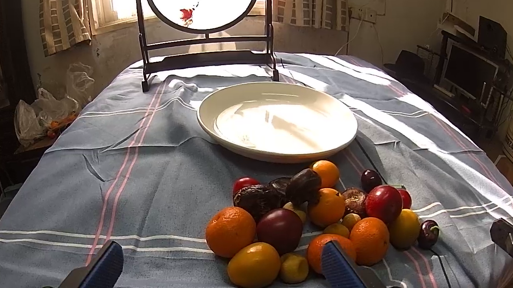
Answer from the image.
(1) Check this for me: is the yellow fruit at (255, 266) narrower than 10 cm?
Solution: Yes
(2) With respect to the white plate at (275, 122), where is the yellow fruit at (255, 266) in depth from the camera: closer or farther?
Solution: Closer
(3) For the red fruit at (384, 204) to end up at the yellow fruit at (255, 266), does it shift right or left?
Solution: Left
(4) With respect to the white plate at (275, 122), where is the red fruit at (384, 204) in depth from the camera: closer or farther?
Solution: Closer
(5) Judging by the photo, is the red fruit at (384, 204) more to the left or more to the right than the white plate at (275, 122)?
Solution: Right
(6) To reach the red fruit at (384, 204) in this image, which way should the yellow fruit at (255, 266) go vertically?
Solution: Up
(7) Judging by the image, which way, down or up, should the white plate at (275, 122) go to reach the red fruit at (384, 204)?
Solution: Down
